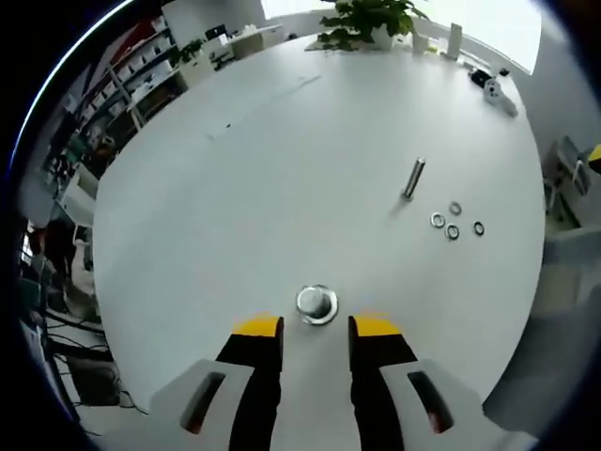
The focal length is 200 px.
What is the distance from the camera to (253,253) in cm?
21.2

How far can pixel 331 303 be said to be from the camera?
0.17 meters

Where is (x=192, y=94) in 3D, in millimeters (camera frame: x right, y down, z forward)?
(-458, -515, 521)

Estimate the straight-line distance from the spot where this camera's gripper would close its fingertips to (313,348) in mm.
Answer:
71

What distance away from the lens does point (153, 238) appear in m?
0.25

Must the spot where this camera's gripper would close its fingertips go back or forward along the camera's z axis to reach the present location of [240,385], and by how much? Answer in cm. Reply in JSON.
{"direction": "back", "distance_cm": 7.8}

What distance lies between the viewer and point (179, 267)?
8.54 inches

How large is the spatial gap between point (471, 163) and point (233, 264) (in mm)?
367

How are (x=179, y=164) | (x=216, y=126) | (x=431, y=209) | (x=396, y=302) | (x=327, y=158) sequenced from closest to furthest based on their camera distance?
(x=396, y=302)
(x=431, y=209)
(x=327, y=158)
(x=179, y=164)
(x=216, y=126)

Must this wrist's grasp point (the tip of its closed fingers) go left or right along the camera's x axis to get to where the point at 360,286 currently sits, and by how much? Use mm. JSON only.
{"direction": "right", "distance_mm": 47}

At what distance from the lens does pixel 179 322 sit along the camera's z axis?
0.606ft

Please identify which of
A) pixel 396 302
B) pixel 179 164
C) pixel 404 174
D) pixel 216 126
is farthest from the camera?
pixel 216 126

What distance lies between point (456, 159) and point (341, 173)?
0.19 meters

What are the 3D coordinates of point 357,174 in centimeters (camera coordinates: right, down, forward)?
(5.5, -6.9, 23.8)

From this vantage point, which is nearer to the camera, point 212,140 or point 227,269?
point 227,269

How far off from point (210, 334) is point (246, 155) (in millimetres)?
255

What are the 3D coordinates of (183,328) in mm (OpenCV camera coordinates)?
(-157, 119, 181)

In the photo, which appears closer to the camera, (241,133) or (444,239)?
(444,239)

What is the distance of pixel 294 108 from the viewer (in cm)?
32.5

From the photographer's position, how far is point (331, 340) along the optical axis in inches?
6.44

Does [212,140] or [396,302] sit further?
[212,140]

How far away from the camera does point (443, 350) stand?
0.14 metres

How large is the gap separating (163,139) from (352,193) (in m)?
0.53

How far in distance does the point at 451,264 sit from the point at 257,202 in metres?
0.24

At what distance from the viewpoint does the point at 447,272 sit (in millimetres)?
172

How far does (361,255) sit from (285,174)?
0.14 m

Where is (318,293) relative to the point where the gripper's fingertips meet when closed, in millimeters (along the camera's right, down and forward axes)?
(7, 8, 52)
